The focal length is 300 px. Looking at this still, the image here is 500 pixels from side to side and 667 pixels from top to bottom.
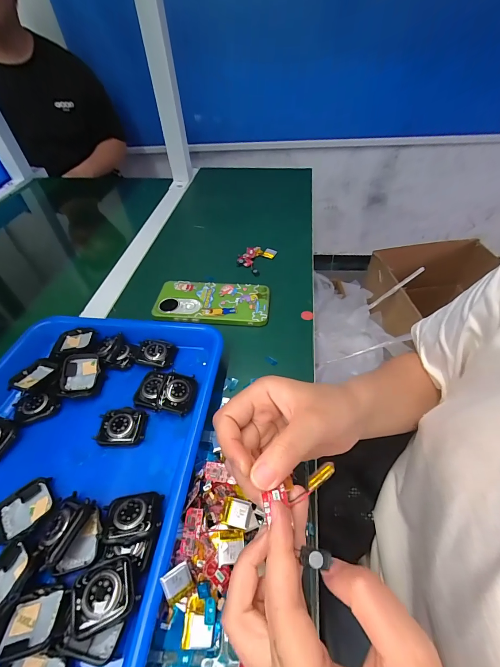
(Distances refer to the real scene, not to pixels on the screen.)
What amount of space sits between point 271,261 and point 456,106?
0.668 metres

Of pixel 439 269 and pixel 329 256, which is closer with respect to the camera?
pixel 439 269

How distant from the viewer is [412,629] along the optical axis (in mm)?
139

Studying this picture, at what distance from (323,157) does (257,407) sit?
954 mm

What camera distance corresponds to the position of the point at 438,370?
315 mm

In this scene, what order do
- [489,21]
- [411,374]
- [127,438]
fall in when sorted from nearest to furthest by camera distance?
[127,438] < [411,374] < [489,21]

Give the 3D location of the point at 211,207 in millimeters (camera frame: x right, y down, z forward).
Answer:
(-74, -244, 590)

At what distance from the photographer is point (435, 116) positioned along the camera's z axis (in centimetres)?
74.6

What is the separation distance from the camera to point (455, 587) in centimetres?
20.8

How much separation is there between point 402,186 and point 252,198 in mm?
707

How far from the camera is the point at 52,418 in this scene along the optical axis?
1.010ft

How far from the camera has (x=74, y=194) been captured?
105.3 centimetres

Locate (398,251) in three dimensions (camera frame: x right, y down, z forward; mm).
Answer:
(415, -229, 849)

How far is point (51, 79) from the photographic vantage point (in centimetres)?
83.5

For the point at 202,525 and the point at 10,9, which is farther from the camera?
the point at 10,9

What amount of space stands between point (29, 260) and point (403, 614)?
1769 mm

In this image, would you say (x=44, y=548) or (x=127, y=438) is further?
(x=127, y=438)

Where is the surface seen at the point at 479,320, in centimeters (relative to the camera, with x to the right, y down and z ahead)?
(18.5, -1.0, 24.5)

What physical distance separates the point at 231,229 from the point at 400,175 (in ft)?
2.491

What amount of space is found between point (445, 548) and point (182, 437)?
9.03 inches

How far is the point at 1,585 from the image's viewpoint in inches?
8.56

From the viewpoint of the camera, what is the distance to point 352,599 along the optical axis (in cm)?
14.6

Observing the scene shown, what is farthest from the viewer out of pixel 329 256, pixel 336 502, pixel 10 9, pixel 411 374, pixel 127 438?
pixel 329 256
